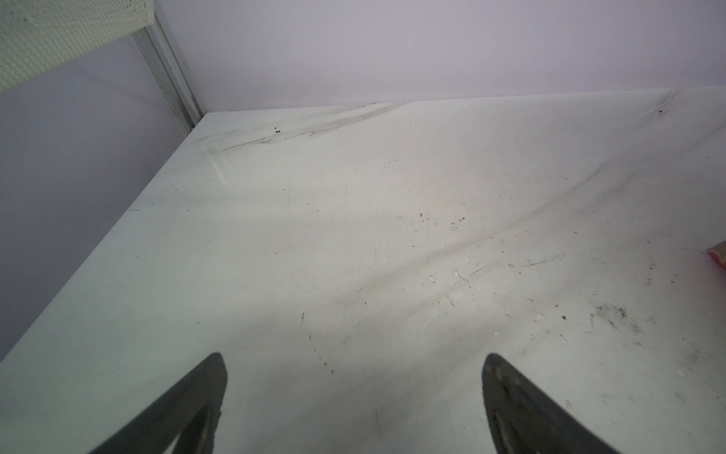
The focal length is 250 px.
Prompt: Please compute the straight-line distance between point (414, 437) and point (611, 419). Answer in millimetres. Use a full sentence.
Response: The real-world distance between point (414, 437) and point (611, 419) is approximately 102mm.

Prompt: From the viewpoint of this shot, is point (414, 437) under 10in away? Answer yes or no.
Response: Yes.

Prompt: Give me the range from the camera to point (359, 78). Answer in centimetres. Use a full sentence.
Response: Point (359, 78) appears at a camera distance of 38.9cm.

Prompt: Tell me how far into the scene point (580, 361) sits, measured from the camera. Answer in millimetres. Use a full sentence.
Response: Point (580, 361) has a depth from the camera of 148mm.

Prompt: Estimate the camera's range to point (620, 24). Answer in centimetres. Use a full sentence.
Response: In this image, the depth of point (620, 24) is roughly 33.3cm.

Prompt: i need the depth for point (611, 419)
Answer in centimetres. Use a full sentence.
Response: Looking through the camera, point (611, 419) is about 13.1cm away.

